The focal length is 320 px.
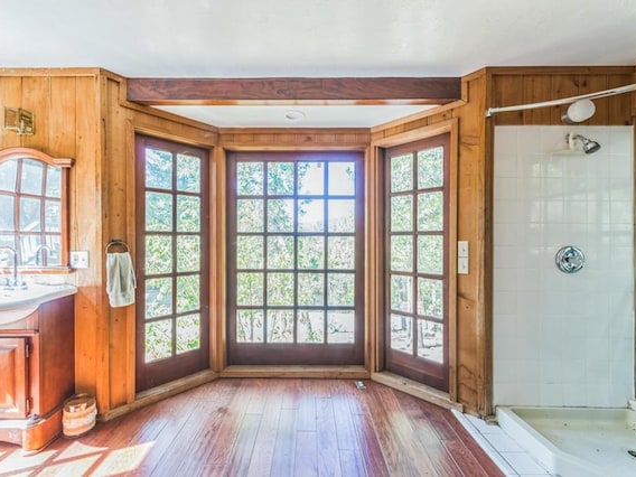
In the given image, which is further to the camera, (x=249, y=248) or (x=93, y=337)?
(x=249, y=248)

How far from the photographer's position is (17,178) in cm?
196

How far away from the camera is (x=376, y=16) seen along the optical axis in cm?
156

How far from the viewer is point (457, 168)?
225 centimetres

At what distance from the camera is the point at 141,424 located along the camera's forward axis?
1.99 meters

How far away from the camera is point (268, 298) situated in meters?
2.86

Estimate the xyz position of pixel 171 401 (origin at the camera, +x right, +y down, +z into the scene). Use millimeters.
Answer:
(-1080, 1200, 2305)

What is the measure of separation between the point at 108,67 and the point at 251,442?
248 cm

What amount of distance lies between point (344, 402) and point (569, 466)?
1.26 metres

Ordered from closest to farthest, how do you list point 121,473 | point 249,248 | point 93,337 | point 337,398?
point 121,473, point 93,337, point 337,398, point 249,248

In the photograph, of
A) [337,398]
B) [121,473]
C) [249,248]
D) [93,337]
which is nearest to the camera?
[121,473]

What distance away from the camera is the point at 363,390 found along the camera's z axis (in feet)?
8.35

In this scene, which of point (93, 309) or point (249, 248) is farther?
point (249, 248)

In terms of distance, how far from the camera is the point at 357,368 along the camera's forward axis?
2.79 metres

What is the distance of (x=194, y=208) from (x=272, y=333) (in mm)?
1286

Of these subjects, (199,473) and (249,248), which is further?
(249,248)

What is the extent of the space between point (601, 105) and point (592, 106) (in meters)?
0.31

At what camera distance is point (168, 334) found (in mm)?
2487

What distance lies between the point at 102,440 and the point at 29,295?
95 centimetres

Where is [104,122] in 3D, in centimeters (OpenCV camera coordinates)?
(-140, -76, 203)

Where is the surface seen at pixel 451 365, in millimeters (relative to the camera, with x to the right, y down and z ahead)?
(924, 885, 2279)

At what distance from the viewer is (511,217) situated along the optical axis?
213 centimetres

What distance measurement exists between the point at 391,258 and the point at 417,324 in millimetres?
570
